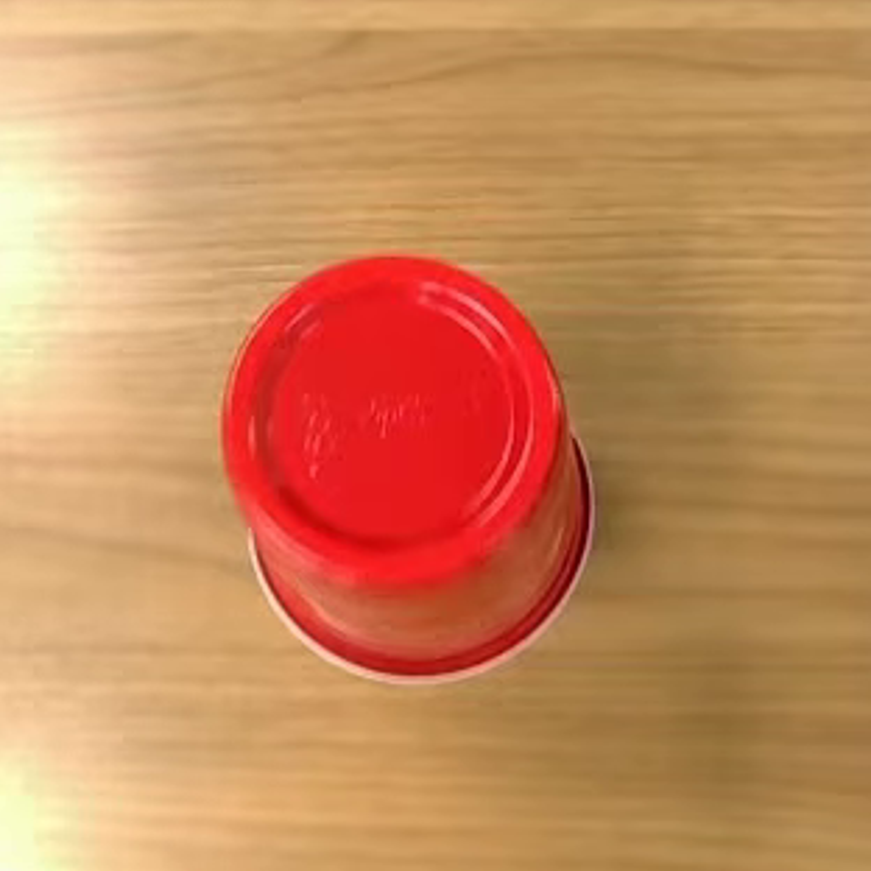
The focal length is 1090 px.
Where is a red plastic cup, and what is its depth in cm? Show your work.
Pixel: (408, 470)
Opposite edges: (246, 514), (568, 423)
Size in pixels = √((568 - 246)² + (514 - 423)²) = 335 px
Physical size ≈ 6.0 cm
Distance = focal length · physical size / size in pixels = 1090 · 6.0 / 335 = 19.5 cm
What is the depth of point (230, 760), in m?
0.297
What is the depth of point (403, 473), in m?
0.194
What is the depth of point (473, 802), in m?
0.294
